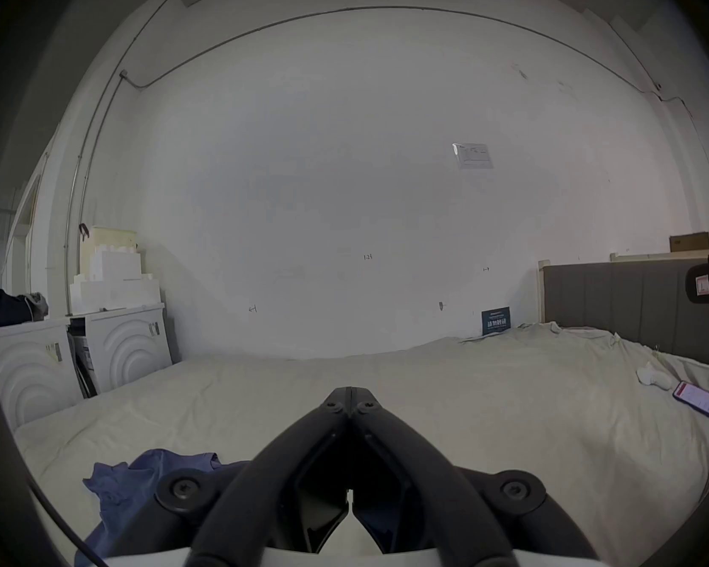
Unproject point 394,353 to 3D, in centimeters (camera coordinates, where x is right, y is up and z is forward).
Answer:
(18.2, -31.6, 104.6)

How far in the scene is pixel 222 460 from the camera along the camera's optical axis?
0.37m

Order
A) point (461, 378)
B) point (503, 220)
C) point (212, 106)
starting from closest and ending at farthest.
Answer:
point (461, 378), point (503, 220), point (212, 106)

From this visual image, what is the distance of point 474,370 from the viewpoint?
2.287 feet

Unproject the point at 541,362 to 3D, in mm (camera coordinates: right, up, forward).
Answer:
(609, -257, 603)

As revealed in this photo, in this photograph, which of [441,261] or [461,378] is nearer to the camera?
[461,378]

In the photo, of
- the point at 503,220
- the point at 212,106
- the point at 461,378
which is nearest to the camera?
the point at 461,378

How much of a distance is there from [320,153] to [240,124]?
2.045 feet

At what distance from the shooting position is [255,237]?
120.7 centimetres

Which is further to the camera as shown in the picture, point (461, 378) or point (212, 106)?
point (212, 106)

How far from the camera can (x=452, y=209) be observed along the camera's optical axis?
3.727 feet

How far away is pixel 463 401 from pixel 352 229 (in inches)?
35.66

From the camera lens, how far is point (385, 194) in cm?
115.8

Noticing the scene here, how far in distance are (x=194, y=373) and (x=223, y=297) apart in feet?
1.58

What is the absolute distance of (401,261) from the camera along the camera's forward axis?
116.0 centimetres

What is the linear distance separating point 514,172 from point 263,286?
1.56 metres

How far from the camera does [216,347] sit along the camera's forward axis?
1.24m

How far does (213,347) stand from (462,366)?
131.1cm

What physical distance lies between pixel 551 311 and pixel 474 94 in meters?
1.37

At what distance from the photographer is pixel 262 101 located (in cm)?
118.5

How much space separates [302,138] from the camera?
1.18 meters

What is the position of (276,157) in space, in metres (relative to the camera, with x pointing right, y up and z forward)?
(-0.434, 0.710, 1.189)

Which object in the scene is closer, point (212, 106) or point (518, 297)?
point (518, 297)
